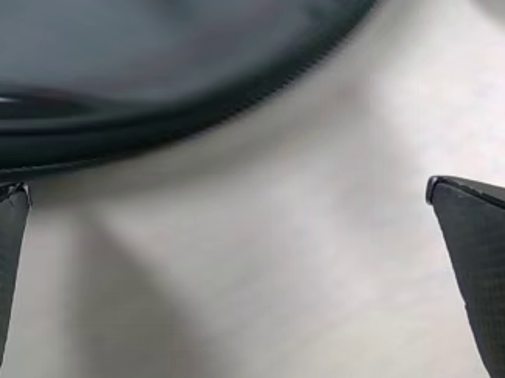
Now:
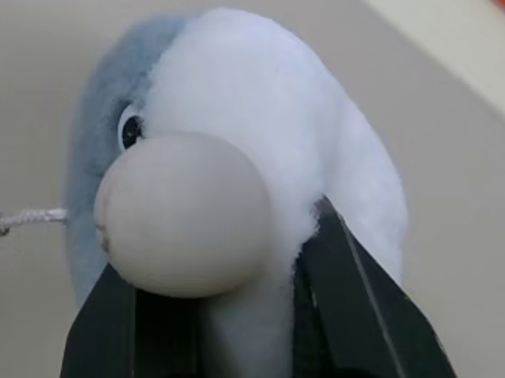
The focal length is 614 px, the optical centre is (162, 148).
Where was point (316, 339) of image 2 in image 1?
on the gripper
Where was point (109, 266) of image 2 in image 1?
on the gripper
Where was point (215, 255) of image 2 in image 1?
out of view
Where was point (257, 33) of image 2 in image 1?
moved
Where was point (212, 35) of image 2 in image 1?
moved
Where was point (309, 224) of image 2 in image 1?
moved
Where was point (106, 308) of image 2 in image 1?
on the gripper
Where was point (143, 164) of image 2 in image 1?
moved
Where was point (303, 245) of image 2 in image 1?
on the gripper
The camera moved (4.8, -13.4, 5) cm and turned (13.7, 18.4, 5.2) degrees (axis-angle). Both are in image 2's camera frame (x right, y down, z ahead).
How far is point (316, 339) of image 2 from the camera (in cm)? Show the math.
Same point in image 1: it moves with the camera, so can't triangulate
Depth: about 6.5 cm
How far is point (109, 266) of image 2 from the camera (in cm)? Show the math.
Same point in image 1: it moves with the camera, so can't triangulate
Depth: about 7.4 cm
